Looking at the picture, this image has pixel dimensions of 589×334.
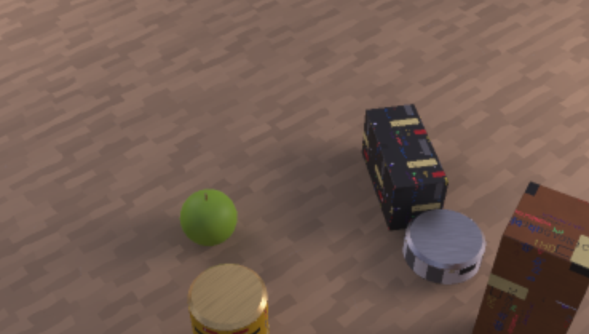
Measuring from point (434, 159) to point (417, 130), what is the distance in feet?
0.16

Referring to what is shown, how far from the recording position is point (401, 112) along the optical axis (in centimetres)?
92.7

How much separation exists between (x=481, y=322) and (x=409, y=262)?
0.14 m

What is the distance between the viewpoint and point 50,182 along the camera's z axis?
37.17 inches

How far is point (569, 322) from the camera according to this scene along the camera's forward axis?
0.66 meters

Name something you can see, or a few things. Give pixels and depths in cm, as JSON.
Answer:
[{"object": "can", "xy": [444, 246], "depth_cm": 83.3}, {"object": "box", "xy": [403, 165], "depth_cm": 86.5}]

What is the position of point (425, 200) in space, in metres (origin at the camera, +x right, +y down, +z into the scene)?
(0.145, 0.038, 0.864)

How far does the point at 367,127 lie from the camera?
36.67 inches

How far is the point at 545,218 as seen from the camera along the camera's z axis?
0.64 metres

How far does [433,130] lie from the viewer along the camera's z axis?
1014 mm

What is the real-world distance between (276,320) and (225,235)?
11.2 centimetres

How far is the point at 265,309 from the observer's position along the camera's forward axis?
69.6 centimetres

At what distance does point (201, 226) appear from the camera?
834 millimetres

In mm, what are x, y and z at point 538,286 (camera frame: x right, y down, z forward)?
(201, 99, 649)
